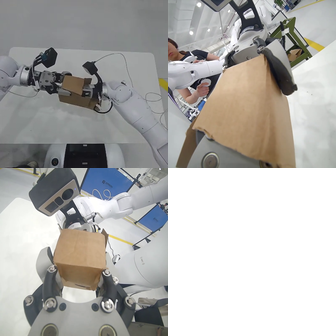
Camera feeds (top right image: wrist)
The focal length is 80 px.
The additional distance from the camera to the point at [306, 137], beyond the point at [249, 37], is 12.1 cm.
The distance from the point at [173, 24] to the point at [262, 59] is 476.1 cm.
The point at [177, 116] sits 24.6 cm from the camera.
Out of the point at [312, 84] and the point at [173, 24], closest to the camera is the point at [312, 84].
